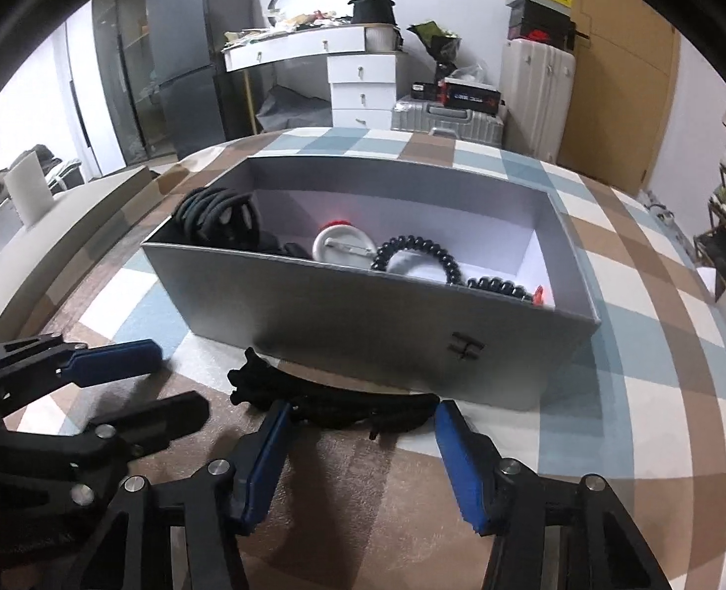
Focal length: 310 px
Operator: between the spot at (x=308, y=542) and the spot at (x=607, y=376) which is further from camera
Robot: The spot at (x=607, y=376), it's more distant.
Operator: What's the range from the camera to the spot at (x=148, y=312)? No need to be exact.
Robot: 17 centimeters or so.
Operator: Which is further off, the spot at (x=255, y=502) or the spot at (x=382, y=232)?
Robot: The spot at (x=382, y=232), it's more distant.
